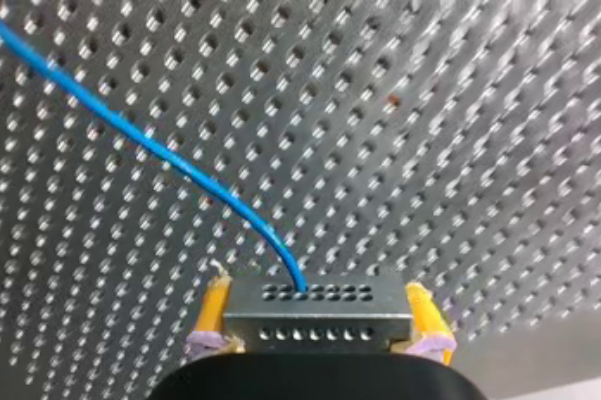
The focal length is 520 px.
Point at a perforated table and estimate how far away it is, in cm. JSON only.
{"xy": [503, 130], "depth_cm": 28.3}
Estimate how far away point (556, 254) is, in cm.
31.9
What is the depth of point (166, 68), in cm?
27.4
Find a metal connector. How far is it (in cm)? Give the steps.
Position in the image: (318, 326)
Endpoints: (218, 314), (411, 312)
Size in pixels = sqrt((411 - 218)**2 + (314 - 312)**2) = 193 px
Real size ~ 4.3 cm
Depth = focal length * real size / size in pixels = 520 * 4.3 / 193 = 11.6 cm
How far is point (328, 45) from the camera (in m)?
0.264
